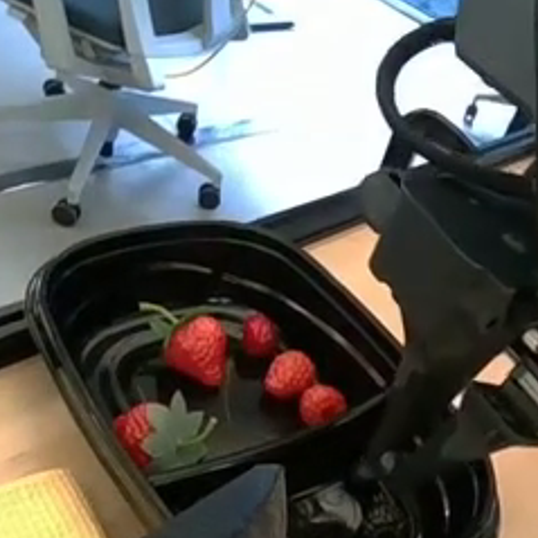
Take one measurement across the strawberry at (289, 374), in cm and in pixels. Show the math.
Real size: about 2.8 cm
Endpoints: (264, 387), (312, 363)
Size in the image = sqrt((312 - 264)^2 + (387 - 363)^2) = 54 px
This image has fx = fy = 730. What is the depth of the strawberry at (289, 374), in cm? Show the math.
Depth = focal length * real size / size in the image = 730 * 2.8 / 54 = 37.9 cm
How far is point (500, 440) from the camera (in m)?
0.276
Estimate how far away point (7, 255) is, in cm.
166.8
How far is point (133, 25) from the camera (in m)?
1.556
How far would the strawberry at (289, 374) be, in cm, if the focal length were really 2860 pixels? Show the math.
Depth = focal length * real size / size in the image = 2860 * 2.8 / 54 = 148.3 cm
